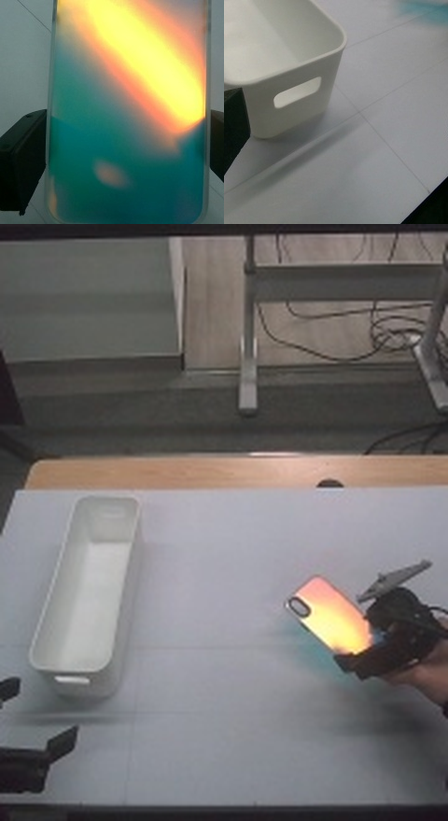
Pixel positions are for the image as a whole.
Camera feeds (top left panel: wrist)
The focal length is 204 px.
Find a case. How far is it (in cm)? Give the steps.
Pixel: (126, 93)
Endpoints: (49, 111), (208, 112)
Size in pixels = sqrt((208 - 49)**2 + (112 - 111)**2) = 159 px
Actual size ~ 6.6 cm
Depth = focal length * actual size / size in pixels = 204 * 6.6 / 159 = 8.5 cm
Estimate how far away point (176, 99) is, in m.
0.083
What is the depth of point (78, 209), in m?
0.081
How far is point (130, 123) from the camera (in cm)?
8.3
